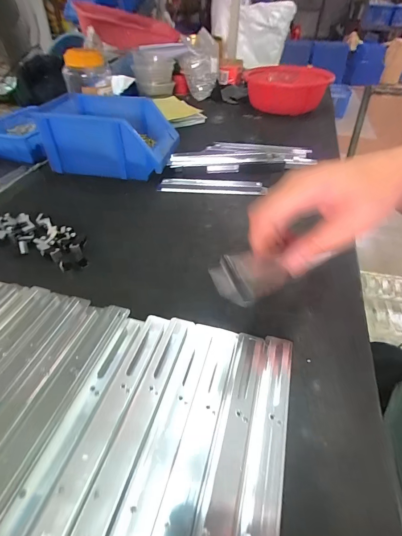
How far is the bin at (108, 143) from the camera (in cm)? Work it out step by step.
Edge pixels: (39, 133), (178, 140)
True size ≈ 28.3 cm
Size in the image = √((178 − 39)² + (140 − 133)²) = 139 px
Focal length ≈ 290 px
Depth = focal length × true size ÷ size in the image = 290 × 28.3 ÷ 139 = 59.0 cm
